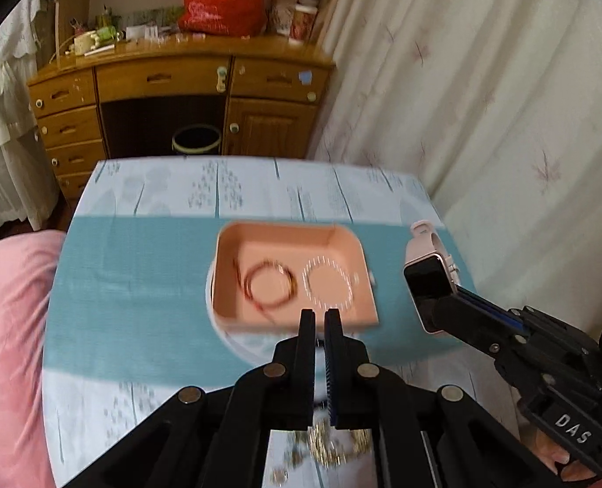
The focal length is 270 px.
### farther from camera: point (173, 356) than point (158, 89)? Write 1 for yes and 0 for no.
0

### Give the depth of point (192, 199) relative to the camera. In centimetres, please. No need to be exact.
Approximately 38 cm.

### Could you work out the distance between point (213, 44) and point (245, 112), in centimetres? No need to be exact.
They're about 29 cm apart.

